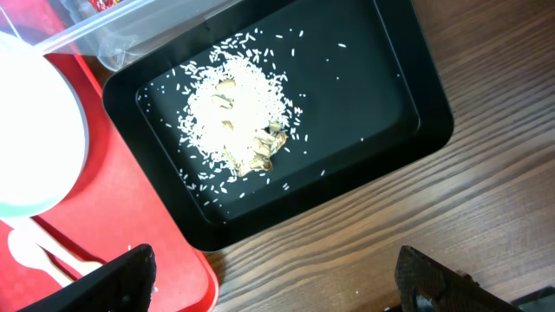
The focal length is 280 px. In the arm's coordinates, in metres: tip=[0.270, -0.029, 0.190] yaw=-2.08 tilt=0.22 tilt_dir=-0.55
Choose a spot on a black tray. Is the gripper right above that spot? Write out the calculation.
Black tray: at (376, 118)
Where the gripper would land: (274, 151)
Gap right in the image ≈ 0.101 m
Gap up in the image ≈ 0.034 m
Image right, in the arm's axes = (cos(yaw), sin(yaw)) = (cos(-2.08), sin(-2.08)) = (-0.487, -0.873)
Image up, in the arm's axes = (-sin(yaw), cos(yaw)) = (0.873, -0.487)
Move = gap right · image right + gap up · image up = 0.101 · (-0.487, -0.873) + 0.034 · (0.873, -0.487) = (-0.020, -0.105) m
Target = tip + move = (0.270, -0.029) + (-0.020, -0.105) = (0.250, -0.134) m
Distance to move = √((-0.020)² + (-0.105)²) = 0.107 m
Lined up (within 0.02 m)? 0.107 ≥ 0.02, so no
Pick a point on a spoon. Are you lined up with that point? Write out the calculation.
Spoon: at (29, 255)
Where the gripper would land: (274, 151)
Gap right in the image ≈ -0.277 m
Gap up in the image ≈ -0.124 m
Image right, in the arm's axes = (cos(yaw), sin(yaw)) = (cos(-2.08), sin(-2.08)) = (-0.487, -0.873)
Image up, in the arm's axes = (-sin(yaw), cos(yaw)) = (0.873, -0.487)
Move = gap right · image right + gap up · image up = -0.277 · (-0.487, -0.873) + (-0.124) · (0.873, -0.487) = (0.027, 0.302) m
Target = tip + move = (0.270, -0.029) + (0.027, 0.302) = (0.297, 0.273) m
Distance to move = √(0.027² + 0.302²) = 0.303 m
Lined up (within 0.02 m)? 0.303 ≥ 0.02, so no
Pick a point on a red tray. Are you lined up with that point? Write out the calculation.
Red tray: at (110, 217)
Where the gripper would land: (274, 151)
Gap right in the image ≈ -0.179 m
Gap up in the image ≈ -0.077 m
Image right, in the arm's axes = (cos(yaw), sin(yaw)) = (cos(-2.08), sin(-2.08)) = (-0.487, -0.873)
Image up, in the arm's axes = (-sin(yaw), cos(yaw)) = (0.873, -0.487)
Move = gap right · image right + gap up · image up = -0.179 · (-0.487, -0.873) + (-0.077) · (0.873, -0.487) = (0.020, 0.194) m
Target = tip + move = (0.270, -0.029) + (0.020, 0.194) = (0.290, 0.165) m
Distance to move = √(0.020² + 0.194²) = 0.195 m
Lined up (within 0.02 m)? 0.195 ≥ 0.02, so no
